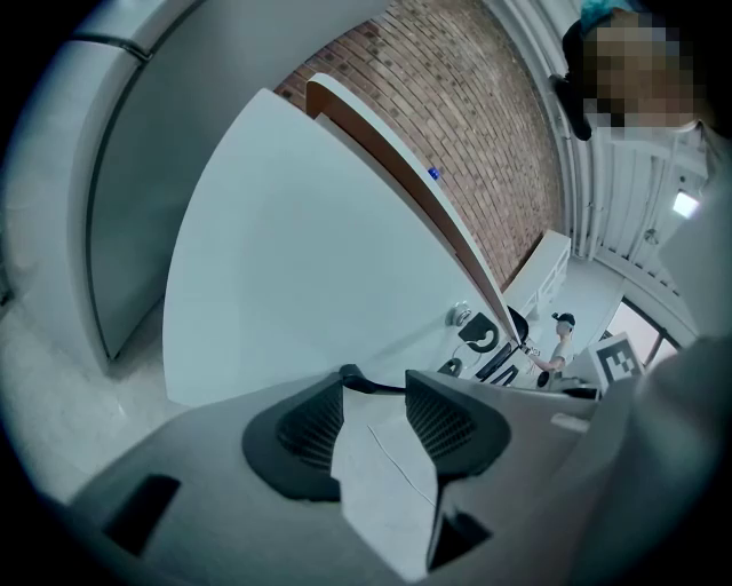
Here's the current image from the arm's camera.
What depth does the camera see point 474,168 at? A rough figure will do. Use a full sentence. The distance from the camera to point 474,168 is 0.79 m.
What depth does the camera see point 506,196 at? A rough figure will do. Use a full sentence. The distance from the camera to point 506,196 is 0.95 m.
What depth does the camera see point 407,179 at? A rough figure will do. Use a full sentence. The distance from the camera to point 407,179 is 0.20 m.
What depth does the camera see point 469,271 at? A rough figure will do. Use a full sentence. The distance from the camera to point 469,271 is 0.38 m.
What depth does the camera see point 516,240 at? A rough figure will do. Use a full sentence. The distance from the camera to point 516,240 is 1.22 m.
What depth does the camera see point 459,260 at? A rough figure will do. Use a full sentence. The distance from the camera to point 459,260 is 0.35 m.
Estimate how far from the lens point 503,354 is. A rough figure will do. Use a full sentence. The distance between the camera and point 503,354 comes out to 1.16 m.
